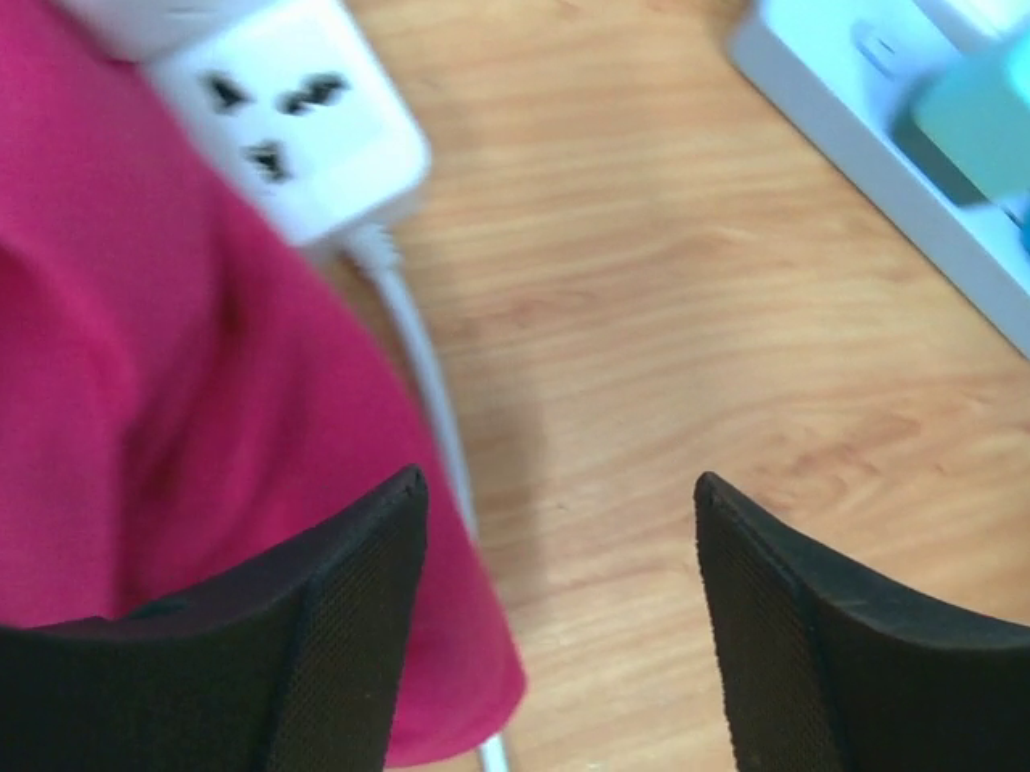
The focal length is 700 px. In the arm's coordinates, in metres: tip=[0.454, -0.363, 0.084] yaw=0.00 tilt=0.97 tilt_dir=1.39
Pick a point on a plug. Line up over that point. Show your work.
Plug: pixel (1000, 113)
Where the gripper would land: (503, 467)
Offset right in the picture ≈ 0.120 m
Offset up in the picture ≈ 0.098 m
Picture right, in the arm's axes = (cos(yaw), sin(yaw)) = (cos(0.00), sin(0.00)) = (1.000, 0.000)
Picture up, in the arm's axes = (-sin(yaw), cos(yaw)) = (0.000, 1.000)
Move = offset right * picture right + offset up * picture up = 0.120 * (1.000, 0.000) + 0.098 * (0.000, 1.000) = (0.120, 0.098) m
New position = tip + move = (0.454, -0.363) + (0.120, 0.098) = (0.574, -0.265) m
Distance to move = sqrt(0.120^2 + 0.098^2) = 0.155 m
Lined up to begin with (within 0.02 m)? 0.155 >= 0.02, so no
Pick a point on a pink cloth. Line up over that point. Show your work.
Pink cloth: pixel (137, 401)
Where the gripper would land: (503, 467)
Offset right in the picture ≈ -0.076 m
Offset up in the picture ≈ 0.014 m
Picture right, in the arm's axes = (cos(yaw), sin(yaw)) = (cos(0.00), sin(0.00)) = (1.000, 0.000)
Picture up, in the arm's axes = (-sin(yaw), cos(yaw)) = (0.000, 1.000)
Move = offset right * picture right + offset up * picture up = -0.076 * (1.000, 0.000) + 0.014 * (0.000, 1.000) = (-0.076, 0.014) m
New position = tip + move = (0.454, -0.363) + (-0.076, 0.014) = (0.378, -0.349) m
Distance to move = sqrt((-0.076)^2 + 0.014^2) = 0.077 m
Lined up to begin with (within 0.02 m)? 0.077 >= 0.02, so no
